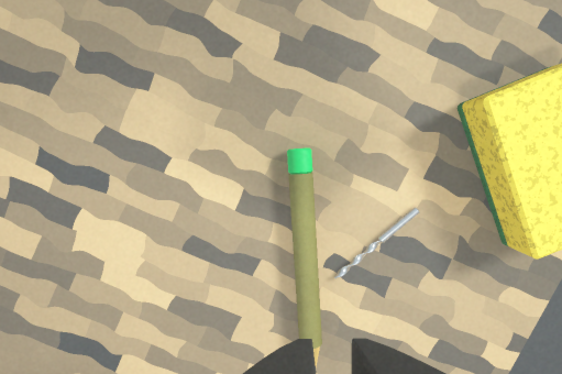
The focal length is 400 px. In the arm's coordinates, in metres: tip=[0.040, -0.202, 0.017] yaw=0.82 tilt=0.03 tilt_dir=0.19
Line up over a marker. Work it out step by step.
Marker: at (305, 245)
Going straight down, the gripper lands at: (311, 261)
Error right in the picture ≈ -0.003 m
Error up in the picture ≈ 0.009 m
Picture right, in the arm's axes = (cos(yaw), sin(yaw)) = (cos(0.82), sin(0.82)) = (0.682, 0.731)
Picture up, in the arm's axes = (-sin(yaw), cos(yaw)) = (-0.731, 0.682)
Move = error right · picture right + error up · picture up = -0.003 · (0.682, 0.731) + 0.009 · (-0.731, 0.682) = (-0.009, 0.004) m
Target = tip + move = (0.040, -0.202) + (-0.009, 0.004) = (0.031, -0.198) m
Length of the move = √((-0.009)² + 0.004²) = 0.010 m
Lined up to begin with (within 0.02 m)? 0.010 < 0.02, so yes
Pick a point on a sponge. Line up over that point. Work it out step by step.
Sponge: at (549, 158)
Going straight down, the gripper lands at: (311, 261)
Error right in the picture ≈ 0.120 m
Error up in the picture ≈ 0.059 m
Picture right, in the arm's axes = (cos(yaw), sin(yaw)) = (cos(0.82), sin(0.82)) = (0.682, 0.731)
Picture up, in the arm's axes = (-sin(yaw), cos(yaw)) = (-0.731, 0.682)
Move = error right · picture right + error up · picture up = 0.120 · (0.682, 0.731) + 0.059 · (-0.731, 0.682) = (0.039, 0.128) m
Target = tip + move = (0.040, -0.202) + (0.039, 0.128) = (0.079, -0.074) m
Length of the move = √(0.039² + 0.128²) = 0.134 m
Lined up to begin with (within 0.02 m)? 0.134 ≥ 0.02, so no
